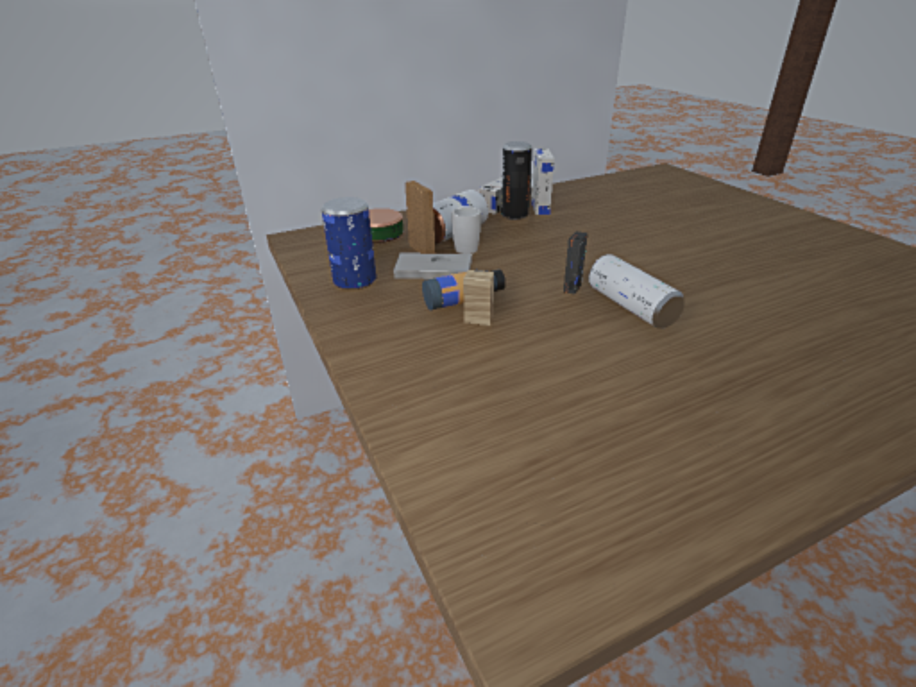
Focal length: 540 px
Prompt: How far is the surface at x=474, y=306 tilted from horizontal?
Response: 90°

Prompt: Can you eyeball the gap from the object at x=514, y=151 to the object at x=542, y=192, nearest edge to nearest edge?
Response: 14 mm

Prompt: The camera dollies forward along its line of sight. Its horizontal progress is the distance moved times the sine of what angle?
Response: 56°

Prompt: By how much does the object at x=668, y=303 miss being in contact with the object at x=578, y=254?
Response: 12 mm

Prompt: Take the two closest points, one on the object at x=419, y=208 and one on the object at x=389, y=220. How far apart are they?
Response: 37 mm

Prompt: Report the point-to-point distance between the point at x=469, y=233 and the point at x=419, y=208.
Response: 91 mm

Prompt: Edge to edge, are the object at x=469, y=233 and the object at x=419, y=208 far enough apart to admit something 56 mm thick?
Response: nope

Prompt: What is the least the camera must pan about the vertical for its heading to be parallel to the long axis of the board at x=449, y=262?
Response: 85°

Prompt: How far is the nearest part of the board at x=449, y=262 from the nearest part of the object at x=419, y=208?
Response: 11 mm

